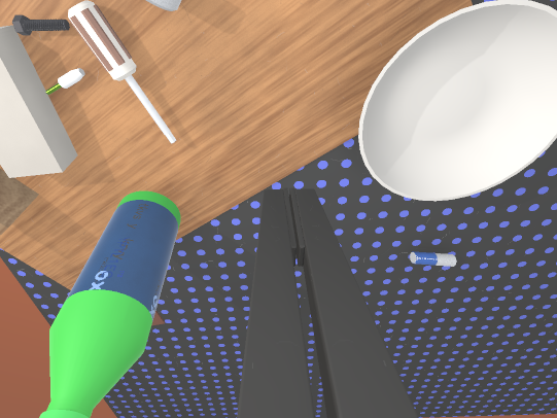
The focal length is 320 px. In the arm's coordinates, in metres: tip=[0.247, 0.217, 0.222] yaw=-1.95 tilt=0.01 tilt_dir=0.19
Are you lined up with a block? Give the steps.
Block: at (4, 99)
Going straight down, the gripper lands at: (267, 53)
Offset right in the image ≈ -0.206 m
Offset up in the image ≈ -0.022 m
Image right, in the arm's axes = (cos(yaw), sin(yaw)) = (cos(-1.95), sin(-1.95)) = (-0.370, -0.929)
Image up, in the arm's axes = (-sin(yaw), cos(yaw)) = (0.929, -0.370)
Move = offset right · image right + offset up · image up = -0.206 · (-0.370, -0.929) + (-0.022) · (0.929, -0.370) = (0.056, 0.200) m
Target = tip + move = (0.247, 0.217) + (0.056, 0.200) = (0.303, 0.417) m
Length of the move = √(0.056² + 0.200²) = 0.208 m
Lined up (within 0.02 m)? 0.208 ≥ 0.02, so no
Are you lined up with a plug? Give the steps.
Plug: at (67, 80)
Going straight down, the gripper lands at: (267, 53)
Offset right in the image ≈ -0.164 m
Offset up in the image ≈ -0.015 m
Image right, in the arm's axes = (cos(yaw), sin(yaw)) = (cos(-1.95), sin(-1.95)) = (-0.370, -0.929)
Image up, in the arm's axes = (-sin(yaw), cos(yaw)) = (0.929, -0.370)
Move = offset right · image right + offset up · image up = -0.164 · (-0.370, -0.929) + (-0.015) · (0.929, -0.370) = (0.047, 0.158) m
Target = tip + move = (0.247, 0.217) + (0.047, 0.158) = (0.294, 0.375) m
Length of the move = √(0.047² + 0.158²) = 0.165 m
Lined up (within 0.02 m)? 0.165 ≥ 0.02, so no
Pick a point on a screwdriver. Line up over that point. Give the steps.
Screwdriver: at (110, 53)
Going straight down, the gripper lands at: (267, 53)
Offset right in the image ≈ -0.117 m
Offset up in the image ≈ 0.008 m
Image right, in the arm's axes = (cos(yaw), sin(yaw)) = (cos(-1.95), sin(-1.95)) = (-0.370, -0.929)
Image up, in the arm's axes = (-sin(yaw), cos(yaw)) = (0.929, -0.370)
Move = offset right · image right + offset up · image up = -0.117 · (-0.370, -0.929) + 0.008 · (0.929, -0.370) = (0.051, 0.106) m
Target = tip + move = (0.247, 0.217) + (0.051, 0.106) = (0.298, 0.323) m
Length of the move = √(0.051² + 0.106²) = 0.118 m
Lined up to begin with (within 0.02 m)? 0.118 ≥ 0.02, so no
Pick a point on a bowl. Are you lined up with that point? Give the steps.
Bowl: at (472, 100)
Going straight down, the gripper lands at: (267, 53)
Offset right in the image ≈ 0.177 m
Offset up in the image ≈ -0.041 m
Image right, in the arm's axes = (cos(yaw), sin(yaw)) = (cos(-1.95), sin(-1.95)) = (-0.370, -0.929)
Image up, in the arm's axes = (-sin(yaw), cos(yaw)) = (0.929, -0.370)
Move = offset right · image right + offset up · image up = 0.177 · (-0.370, -0.929) + (-0.041) · (0.929, -0.370) = (-0.104, -0.149) m
Target = tip + move = (0.247, 0.217) + (-0.104, -0.149) = (0.143, 0.068) m
Length of the move = √((-0.104)² + (-0.149)²) = 0.182 m
Lined up (within 0.02 m)? 0.182 ≥ 0.02, so no
